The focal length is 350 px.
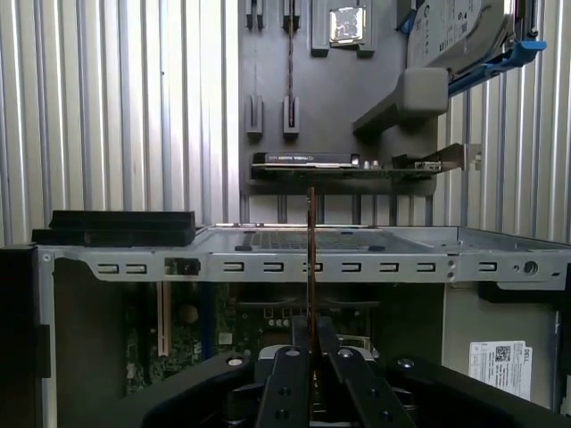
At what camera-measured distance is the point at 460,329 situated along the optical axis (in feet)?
0.731

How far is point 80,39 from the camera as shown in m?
0.346

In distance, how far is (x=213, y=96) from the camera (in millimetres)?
356

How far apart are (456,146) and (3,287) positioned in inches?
11.87

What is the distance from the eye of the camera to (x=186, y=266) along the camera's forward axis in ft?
0.640

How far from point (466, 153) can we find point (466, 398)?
0.198m

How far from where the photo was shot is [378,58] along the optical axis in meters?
0.356

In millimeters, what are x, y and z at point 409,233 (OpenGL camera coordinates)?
(129, -16, -367)

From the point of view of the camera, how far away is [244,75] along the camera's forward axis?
1.151 ft

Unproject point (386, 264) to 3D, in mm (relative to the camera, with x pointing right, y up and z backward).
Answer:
(57, -26, -201)

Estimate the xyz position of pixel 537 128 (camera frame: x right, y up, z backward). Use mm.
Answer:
(275, 98, -382)

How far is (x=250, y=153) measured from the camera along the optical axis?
354 mm

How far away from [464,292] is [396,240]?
0.058 m

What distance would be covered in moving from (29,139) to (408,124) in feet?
1.256

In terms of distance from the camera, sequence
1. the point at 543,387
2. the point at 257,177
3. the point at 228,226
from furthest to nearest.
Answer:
the point at 228,226 > the point at 257,177 > the point at 543,387

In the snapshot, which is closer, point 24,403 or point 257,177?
point 24,403

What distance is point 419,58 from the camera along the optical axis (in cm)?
32.7

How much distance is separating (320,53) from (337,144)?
9.0 cm

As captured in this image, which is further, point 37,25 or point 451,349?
point 37,25

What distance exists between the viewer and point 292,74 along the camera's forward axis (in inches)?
13.74

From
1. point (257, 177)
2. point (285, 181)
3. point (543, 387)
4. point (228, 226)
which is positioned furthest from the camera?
point (285, 181)

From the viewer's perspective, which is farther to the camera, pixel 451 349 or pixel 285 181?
pixel 285 181

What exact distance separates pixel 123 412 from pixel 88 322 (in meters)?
0.243
